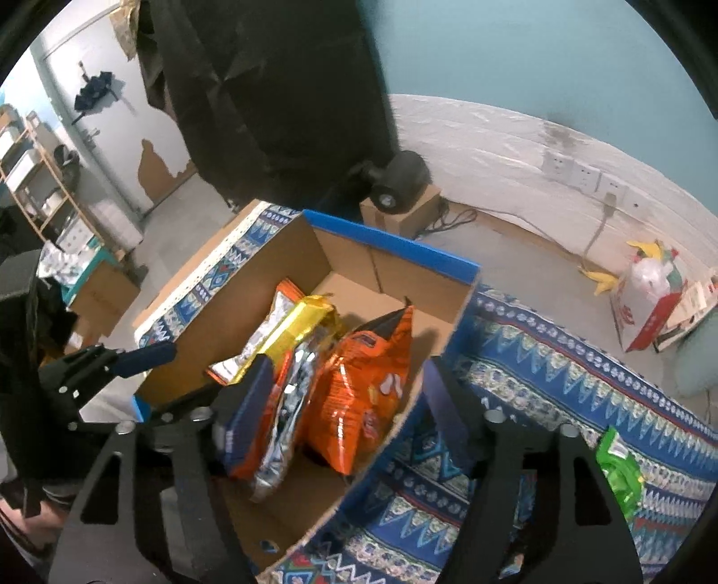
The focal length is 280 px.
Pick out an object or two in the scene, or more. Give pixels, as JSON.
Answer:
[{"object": "green bag", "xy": [621, 471]}]

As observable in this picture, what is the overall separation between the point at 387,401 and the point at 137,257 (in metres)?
1.916

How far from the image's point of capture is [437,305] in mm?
285

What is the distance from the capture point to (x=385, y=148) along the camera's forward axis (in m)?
0.835

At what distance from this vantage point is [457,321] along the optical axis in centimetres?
17.7

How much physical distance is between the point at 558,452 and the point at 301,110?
0.730 metres

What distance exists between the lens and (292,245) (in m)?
0.335

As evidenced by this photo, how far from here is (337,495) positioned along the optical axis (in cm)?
22.1

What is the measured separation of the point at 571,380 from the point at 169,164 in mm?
2686

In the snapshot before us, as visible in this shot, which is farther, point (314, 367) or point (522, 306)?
point (522, 306)

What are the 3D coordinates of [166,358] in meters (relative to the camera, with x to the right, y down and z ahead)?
(-0.144, 0.053, 0.181)

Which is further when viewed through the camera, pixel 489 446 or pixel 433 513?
pixel 433 513

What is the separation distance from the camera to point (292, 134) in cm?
59.2

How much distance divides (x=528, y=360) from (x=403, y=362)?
0.447 ft

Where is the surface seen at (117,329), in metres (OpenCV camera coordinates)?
(-1.213, 0.206, 1.078)

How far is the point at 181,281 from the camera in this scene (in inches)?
19.00

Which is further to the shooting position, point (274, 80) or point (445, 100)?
point (445, 100)

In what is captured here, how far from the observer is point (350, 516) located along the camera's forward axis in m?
0.197
